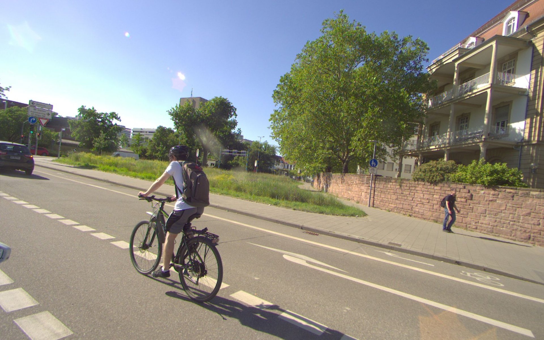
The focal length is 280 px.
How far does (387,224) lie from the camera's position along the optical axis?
1234cm

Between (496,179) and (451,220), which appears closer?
(451,220)

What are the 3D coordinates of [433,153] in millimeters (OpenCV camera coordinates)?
(18129, -2617, 31734)

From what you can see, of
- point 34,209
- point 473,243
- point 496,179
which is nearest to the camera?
point 34,209

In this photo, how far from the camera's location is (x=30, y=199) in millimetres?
8351

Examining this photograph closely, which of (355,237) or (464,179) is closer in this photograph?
(355,237)

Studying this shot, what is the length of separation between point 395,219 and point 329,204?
343cm

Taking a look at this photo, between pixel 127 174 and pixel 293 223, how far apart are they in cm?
1601

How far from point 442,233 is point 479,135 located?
21.3 meters

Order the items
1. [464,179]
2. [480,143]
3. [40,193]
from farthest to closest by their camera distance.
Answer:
1. [480,143]
2. [464,179]
3. [40,193]

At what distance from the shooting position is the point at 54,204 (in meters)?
7.93

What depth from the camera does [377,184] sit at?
1985 centimetres

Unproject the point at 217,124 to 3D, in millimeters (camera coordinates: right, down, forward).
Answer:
(-7772, -7059, 38866)

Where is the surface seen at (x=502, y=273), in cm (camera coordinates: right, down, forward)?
(561, 226, 684)

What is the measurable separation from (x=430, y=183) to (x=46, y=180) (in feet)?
66.4

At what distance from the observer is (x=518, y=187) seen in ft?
42.1

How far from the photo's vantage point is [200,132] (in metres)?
40.1

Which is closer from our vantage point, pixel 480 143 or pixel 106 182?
pixel 106 182

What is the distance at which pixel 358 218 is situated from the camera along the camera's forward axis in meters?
13.1

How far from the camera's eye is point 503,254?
9.05 metres

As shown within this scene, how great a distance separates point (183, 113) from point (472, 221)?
34.5 meters

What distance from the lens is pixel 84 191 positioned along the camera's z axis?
1168 cm

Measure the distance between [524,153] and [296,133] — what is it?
1875 cm
